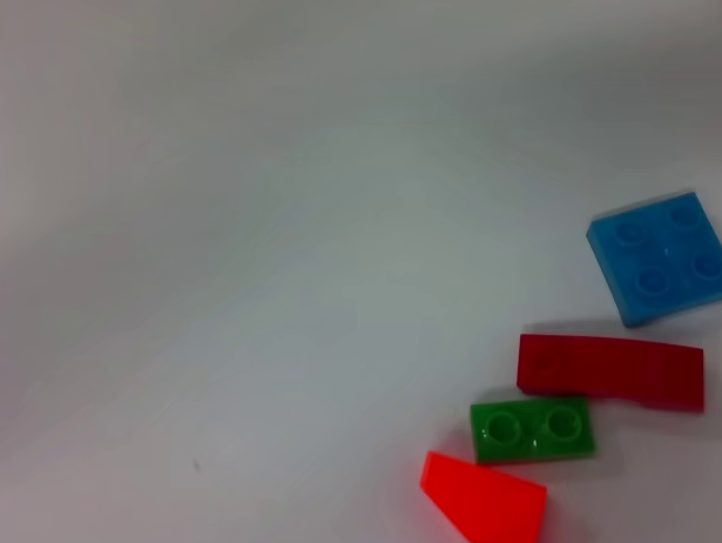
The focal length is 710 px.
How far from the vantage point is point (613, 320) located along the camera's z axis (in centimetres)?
21.3

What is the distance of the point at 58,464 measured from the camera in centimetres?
22.1

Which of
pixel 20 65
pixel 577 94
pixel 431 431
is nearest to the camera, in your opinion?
pixel 431 431

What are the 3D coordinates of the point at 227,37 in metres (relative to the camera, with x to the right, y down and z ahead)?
(-0.050, -0.088, 0.269)

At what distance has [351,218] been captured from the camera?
236 mm

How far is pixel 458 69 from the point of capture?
25.0cm

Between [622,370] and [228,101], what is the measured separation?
0.162 meters

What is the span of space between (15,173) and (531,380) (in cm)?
19.5

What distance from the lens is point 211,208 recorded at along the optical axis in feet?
0.802

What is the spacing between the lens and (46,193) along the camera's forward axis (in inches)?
10.08

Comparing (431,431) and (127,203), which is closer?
(431,431)

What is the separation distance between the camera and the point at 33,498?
0.716ft

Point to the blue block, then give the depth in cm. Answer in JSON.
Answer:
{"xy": [662, 255], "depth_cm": 20.6}

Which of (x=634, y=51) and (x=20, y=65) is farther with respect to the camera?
(x=20, y=65)

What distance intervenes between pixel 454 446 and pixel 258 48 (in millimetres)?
159

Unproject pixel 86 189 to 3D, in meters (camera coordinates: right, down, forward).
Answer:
(-0.097, -0.029, 0.254)

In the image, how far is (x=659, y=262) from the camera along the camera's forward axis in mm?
206
